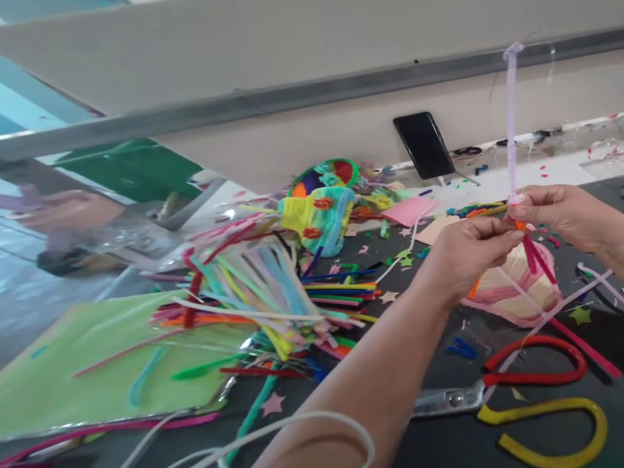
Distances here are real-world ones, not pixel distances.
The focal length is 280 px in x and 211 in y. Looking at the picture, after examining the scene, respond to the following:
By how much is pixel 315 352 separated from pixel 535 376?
0.263 metres

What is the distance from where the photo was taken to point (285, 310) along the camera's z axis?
0.432 metres

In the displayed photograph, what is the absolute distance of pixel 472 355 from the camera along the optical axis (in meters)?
0.294

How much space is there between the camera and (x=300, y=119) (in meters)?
0.576

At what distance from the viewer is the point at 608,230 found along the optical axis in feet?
0.504

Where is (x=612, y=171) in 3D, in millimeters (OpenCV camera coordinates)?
(499, -153, 343)

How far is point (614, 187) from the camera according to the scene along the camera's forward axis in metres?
0.328

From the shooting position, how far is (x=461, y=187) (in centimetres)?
53.5

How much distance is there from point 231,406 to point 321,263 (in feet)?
0.785

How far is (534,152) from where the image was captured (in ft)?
1.644

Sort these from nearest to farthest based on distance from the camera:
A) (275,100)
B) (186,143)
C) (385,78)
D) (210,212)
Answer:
(385,78)
(275,100)
(186,143)
(210,212)

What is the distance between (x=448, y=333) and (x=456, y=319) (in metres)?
0.022

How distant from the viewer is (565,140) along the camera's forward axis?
44.5cm

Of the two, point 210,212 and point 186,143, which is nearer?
point 186,143

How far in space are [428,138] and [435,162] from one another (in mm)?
61

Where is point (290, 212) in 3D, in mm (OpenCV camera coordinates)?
(-36, -52, 626)

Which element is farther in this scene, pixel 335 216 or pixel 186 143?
pixel 186 143

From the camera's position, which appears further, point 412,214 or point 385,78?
point 412,214

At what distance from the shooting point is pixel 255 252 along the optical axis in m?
0.641

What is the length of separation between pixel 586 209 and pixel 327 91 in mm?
460

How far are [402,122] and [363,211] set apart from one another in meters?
0.237

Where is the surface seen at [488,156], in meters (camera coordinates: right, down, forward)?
(0.350, -0.238, 0.572)

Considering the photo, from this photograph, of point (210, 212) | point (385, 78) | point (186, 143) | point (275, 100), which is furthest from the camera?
point (210, 212)
